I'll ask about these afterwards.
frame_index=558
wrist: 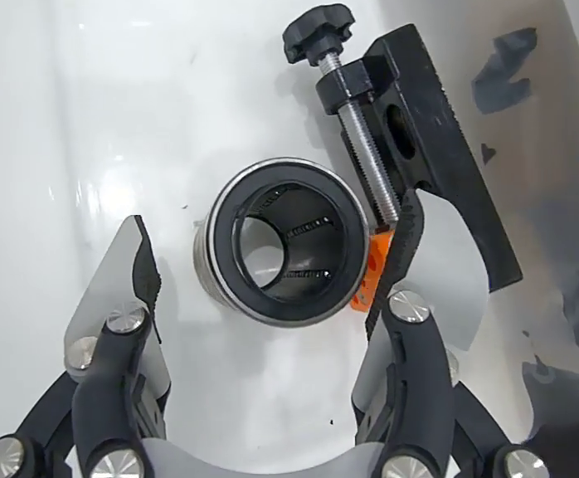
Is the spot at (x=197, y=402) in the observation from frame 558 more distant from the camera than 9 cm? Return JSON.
{"answer": true}

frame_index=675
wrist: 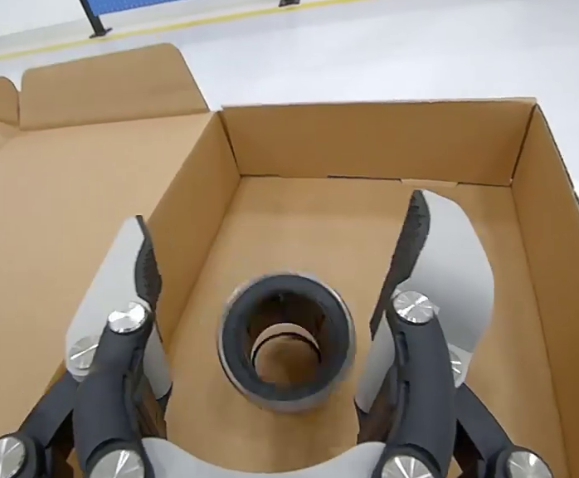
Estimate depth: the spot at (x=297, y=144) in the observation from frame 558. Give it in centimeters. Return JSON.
{"answer_cm": 19.8}

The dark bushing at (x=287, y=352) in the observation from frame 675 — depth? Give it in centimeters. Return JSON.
{"answer_cm": 21.8}

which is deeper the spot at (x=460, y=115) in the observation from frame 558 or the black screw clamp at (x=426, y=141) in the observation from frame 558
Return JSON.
{"answer": "spot at (x=460, y=115) in the observation from frame 558"}

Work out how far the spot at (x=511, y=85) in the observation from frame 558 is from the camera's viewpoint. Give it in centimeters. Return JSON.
{"answer_cm": 15.6}

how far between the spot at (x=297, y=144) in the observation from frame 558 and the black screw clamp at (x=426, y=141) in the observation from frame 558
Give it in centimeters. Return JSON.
{"answer_cm": 7.0}

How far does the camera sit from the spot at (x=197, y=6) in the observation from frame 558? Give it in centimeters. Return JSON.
{"answer_cm": 19.3}

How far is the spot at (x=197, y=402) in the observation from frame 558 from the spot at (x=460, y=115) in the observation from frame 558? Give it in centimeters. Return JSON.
{"answer_cm": 17.8}

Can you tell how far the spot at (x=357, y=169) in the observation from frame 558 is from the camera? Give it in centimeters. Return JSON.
{"answer_cm": 19.7}

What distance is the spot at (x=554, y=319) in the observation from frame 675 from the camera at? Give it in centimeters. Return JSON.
{"answer_cm": 18.3}

